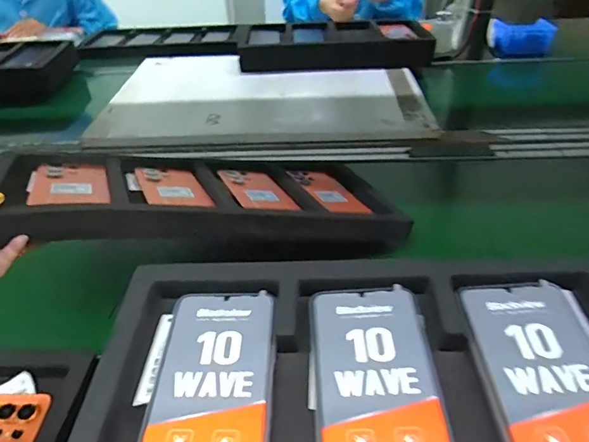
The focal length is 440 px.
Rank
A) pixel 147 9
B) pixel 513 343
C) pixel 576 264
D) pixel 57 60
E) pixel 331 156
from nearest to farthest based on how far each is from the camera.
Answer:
pixel 513 343, pixel 576 264, pixel 331 156, pixel 57 60, pixel 147 9

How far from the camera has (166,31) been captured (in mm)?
1425

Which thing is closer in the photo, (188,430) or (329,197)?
(188,430)

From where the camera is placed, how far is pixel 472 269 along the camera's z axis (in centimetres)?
34.3

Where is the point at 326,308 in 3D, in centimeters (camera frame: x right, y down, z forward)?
(2.4, 6.6, 33.2)

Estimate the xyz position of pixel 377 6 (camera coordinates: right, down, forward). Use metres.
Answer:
(0.265, -0.686, 1.416)

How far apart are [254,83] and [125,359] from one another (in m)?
0.905

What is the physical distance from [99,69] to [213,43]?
344mm

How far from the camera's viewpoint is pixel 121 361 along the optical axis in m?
0.305

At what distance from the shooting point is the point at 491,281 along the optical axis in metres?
0.338

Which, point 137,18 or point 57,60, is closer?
point 57,60

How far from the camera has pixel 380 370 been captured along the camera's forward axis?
11.60 inches

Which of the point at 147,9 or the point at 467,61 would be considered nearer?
the point at 467,61

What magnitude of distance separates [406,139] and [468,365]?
1.951 feet

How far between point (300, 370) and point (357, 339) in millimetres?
46

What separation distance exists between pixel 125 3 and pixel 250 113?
189.1cm

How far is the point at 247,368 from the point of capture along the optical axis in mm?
302

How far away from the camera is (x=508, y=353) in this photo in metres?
0.297

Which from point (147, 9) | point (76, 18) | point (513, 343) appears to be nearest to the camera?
point (513, 343)

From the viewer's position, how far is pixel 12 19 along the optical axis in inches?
63.74

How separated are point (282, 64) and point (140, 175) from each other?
0.641 metres

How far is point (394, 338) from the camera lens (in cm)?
31.1

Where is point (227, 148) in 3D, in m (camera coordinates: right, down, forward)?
(-0.124, -0.135, 0.824)
